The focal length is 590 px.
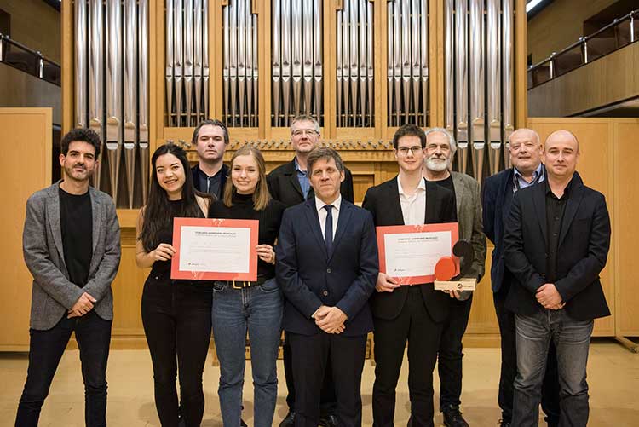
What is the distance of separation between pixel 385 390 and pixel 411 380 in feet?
0.52

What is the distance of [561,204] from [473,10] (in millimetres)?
3198

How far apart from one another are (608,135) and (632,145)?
0.25 m

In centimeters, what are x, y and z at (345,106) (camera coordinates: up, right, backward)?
(99, 24, -551)

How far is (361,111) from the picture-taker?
5.53 metres

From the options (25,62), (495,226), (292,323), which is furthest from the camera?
(25,62)

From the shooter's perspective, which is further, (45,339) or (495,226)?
(495,226)

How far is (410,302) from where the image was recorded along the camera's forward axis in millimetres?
2887

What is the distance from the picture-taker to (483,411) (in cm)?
389

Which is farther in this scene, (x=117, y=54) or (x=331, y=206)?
(x=117, y=54)

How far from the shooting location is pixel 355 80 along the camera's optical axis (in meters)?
5.46

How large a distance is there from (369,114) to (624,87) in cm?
259

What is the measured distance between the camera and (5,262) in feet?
17.4

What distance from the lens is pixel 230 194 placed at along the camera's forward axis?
2924 millimetres

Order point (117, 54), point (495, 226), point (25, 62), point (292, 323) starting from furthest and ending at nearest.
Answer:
point (25, 62)
point (117, 54)
point (495, 226)
point (292, 323)

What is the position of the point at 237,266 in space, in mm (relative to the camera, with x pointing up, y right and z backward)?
(-252, -392, -2814)

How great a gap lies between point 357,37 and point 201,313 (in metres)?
3.47

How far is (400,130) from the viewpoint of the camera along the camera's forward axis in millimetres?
2998

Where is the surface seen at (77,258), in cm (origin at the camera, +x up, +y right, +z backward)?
(-22, -119, -291)

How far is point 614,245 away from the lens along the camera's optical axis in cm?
565

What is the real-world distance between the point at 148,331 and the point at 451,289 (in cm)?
147

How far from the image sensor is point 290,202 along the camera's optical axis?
348 cm

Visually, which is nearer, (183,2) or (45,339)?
(45,339)
